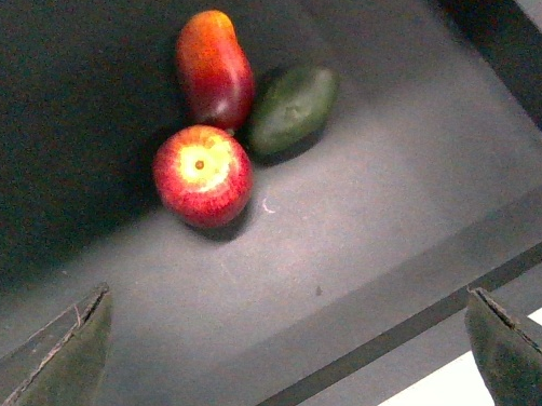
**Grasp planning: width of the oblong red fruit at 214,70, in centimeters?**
Just about 6.0 cm.

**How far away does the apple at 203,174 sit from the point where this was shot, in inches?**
11.9 in or so.

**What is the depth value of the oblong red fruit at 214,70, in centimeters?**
Roughly 34.6 cm.

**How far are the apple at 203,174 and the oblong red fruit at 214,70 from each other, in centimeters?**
9.7 cm or so.

